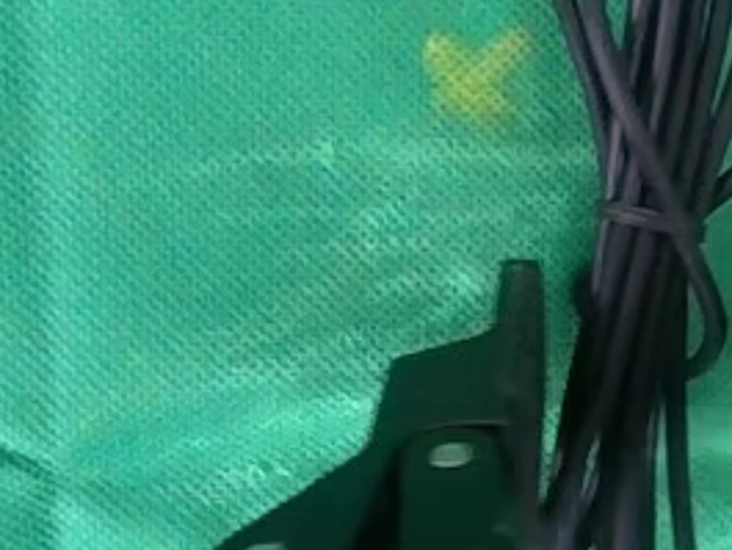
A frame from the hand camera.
Prompt: Give the depth of the surface at (214, 42) relative to the camera.
Response: roughly 163 mm

Prompt: Give the depth of the surface at (313, 415) relative to the camera.
Response: roughly 176 mm

Prompt: Give the depth of the surface at (727, 205) relative to the camera.
Response: roughly 172 mm

Prompt: Give the depth of the surface at (708, 136) relative to the camera.
Response: roughly 160 mm

